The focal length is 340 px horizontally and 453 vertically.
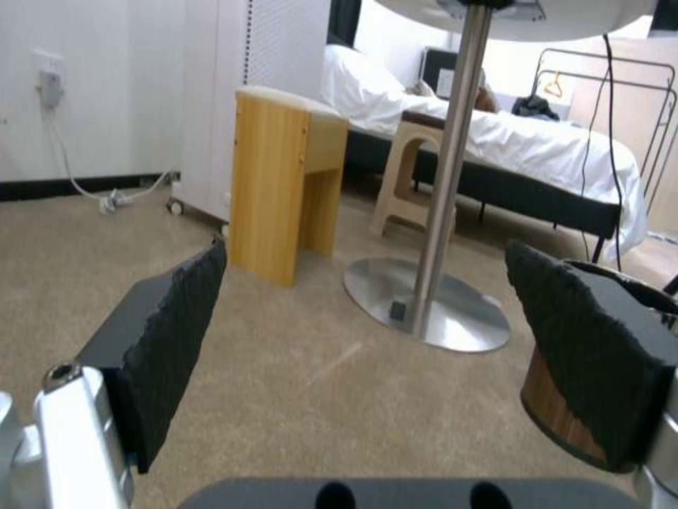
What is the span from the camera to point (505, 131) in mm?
1866

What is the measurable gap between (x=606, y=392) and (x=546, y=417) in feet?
2.498

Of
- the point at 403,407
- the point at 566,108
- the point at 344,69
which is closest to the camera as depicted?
the point at 403,407

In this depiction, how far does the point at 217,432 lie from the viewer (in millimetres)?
558

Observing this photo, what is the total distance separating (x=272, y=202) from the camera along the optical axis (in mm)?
1011

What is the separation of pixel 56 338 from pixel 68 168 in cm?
89.2

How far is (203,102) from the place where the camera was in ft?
4.051

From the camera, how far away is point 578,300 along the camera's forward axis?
3.56 inches

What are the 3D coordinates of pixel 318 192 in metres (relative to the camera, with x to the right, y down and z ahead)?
(-0.078, -0.161, 1.275)

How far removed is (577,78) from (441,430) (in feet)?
15.291

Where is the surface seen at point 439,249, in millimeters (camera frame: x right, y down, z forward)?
(328, -2, 1121)

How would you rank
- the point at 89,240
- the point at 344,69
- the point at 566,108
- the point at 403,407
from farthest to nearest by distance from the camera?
the point at 566,108 > the point at 344,69 > the point at 89,240 > the point at 403,407

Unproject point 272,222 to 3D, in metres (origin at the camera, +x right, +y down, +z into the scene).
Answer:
(-0.202, -0.062, 1.022)

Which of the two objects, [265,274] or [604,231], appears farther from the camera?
[604,231]

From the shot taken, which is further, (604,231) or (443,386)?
(604,231)

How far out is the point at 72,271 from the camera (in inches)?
34.34

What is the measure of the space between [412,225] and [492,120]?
1.980 ft

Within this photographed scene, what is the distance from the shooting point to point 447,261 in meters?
1.579

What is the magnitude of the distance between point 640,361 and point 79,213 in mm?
1500

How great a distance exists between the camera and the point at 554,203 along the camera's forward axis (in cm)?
178.3

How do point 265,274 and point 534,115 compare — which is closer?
point 265,274

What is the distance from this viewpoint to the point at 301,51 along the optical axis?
1390 mm

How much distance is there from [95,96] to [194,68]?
460 mm
